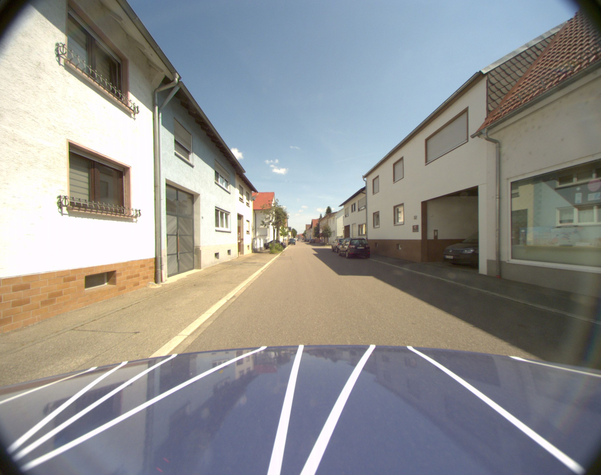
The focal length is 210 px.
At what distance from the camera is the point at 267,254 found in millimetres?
22219

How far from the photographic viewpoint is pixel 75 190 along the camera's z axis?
4.63 m

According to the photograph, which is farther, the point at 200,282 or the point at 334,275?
the point at 334,275

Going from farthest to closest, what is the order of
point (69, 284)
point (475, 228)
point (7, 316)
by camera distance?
point (475, 228) → point (69, 284) → point (7, 316)

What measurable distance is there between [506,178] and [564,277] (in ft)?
10.9

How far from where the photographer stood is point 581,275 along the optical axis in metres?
5.16

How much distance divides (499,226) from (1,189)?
1188cm

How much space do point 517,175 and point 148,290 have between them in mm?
11824

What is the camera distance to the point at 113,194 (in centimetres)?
651

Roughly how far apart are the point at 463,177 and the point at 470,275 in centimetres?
398

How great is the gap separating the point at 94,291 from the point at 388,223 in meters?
15.9

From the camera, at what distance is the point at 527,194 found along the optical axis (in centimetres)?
686

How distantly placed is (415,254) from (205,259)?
11.5 meters

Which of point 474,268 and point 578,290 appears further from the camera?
point 474,268

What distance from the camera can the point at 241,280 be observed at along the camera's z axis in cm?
853

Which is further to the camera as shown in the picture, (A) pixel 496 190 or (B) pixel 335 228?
(B) pixel 335 228

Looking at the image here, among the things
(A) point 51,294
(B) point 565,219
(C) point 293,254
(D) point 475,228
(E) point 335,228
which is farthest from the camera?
(E) point 335,228

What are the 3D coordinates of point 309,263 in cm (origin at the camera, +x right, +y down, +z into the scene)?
(51, 155, 1380)

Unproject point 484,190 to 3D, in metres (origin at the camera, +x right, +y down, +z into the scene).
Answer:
(6.69, -1.80, 7.75)

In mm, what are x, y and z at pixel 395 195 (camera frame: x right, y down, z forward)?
(6511, -3070, 14601)

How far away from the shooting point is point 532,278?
6161mm

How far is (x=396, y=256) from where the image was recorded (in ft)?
47.4

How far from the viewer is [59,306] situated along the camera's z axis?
4.04 m
